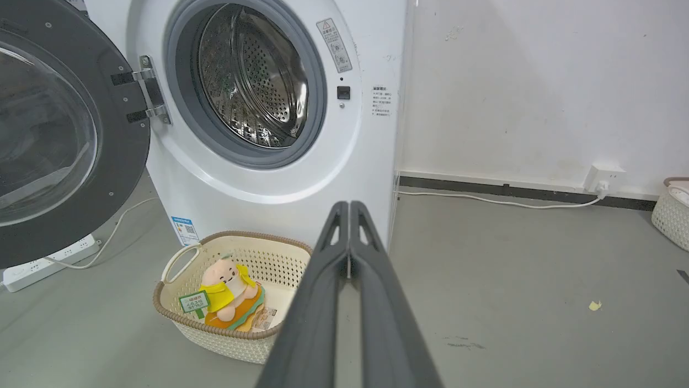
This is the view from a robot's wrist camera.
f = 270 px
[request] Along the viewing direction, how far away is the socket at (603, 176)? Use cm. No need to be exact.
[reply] 87cm.
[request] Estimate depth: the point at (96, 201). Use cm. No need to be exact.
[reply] 52cm.
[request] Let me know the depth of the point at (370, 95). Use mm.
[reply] 435mm.
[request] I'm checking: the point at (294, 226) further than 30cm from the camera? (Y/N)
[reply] Y.
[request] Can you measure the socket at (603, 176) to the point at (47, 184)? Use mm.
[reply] 1433mm.
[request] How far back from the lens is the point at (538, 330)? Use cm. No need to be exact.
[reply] 59cm.
